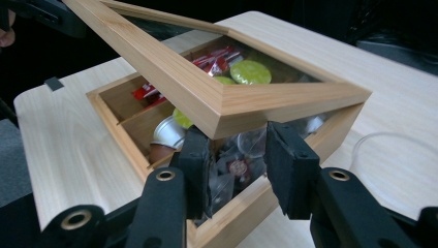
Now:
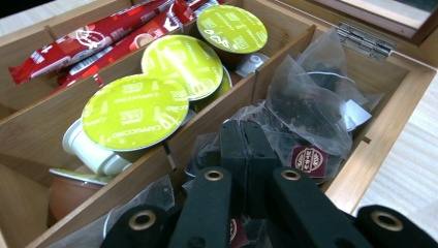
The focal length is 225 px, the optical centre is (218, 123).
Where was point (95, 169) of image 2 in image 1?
[172, 144]
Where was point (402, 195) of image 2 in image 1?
hidden
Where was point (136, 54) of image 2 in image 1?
hidden
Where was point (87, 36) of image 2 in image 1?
hidden
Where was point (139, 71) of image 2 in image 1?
hidden
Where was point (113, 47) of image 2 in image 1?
hidden
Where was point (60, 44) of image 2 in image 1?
hidden
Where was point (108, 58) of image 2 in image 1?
hidden
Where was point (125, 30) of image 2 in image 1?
hidden
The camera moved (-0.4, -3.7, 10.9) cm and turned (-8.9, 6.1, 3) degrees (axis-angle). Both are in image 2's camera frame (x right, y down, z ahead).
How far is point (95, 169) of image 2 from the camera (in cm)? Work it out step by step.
In image 1: (172, 144)
Lens distortion: small
Corrected for the turn = (172, 144) rotated by (8.9, -6.1, -3) degrees = (147, 112)
Shift in y = 112 - 169 = -57 px
Pixels from centre = 112 - 123 = -11 px
Depth = (focal length * move down - pixels from centre * move ahead) / shift = (225 * (-3.7) - (-11) * 10.9) / (-57) = (-832.5 - (-119.9)) / (-57) = -712.6 / (-57) = 12.5 cm
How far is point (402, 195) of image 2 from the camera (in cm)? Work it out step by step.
In image 1: hidden, so can't triangulate
Depth by eye: about 16.8 cm
